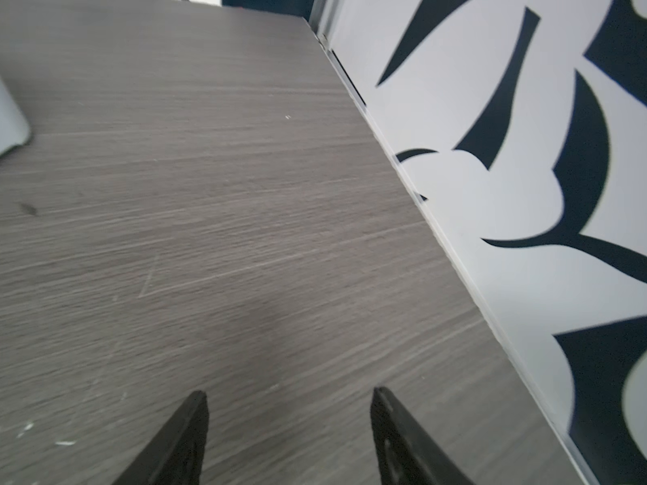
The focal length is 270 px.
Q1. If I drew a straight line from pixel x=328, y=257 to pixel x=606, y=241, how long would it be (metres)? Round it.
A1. 0.21 m

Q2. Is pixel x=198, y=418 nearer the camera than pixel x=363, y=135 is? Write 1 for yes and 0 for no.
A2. 1

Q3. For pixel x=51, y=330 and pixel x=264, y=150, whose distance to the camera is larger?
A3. pixel x=264, y=150

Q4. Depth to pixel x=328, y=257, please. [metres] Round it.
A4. 0.21 m

